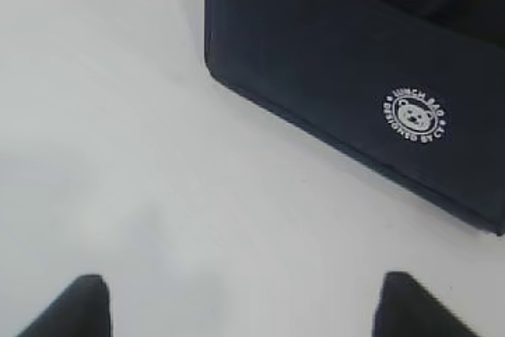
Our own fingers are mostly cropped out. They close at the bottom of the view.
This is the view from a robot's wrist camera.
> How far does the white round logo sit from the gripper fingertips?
26.1 cm
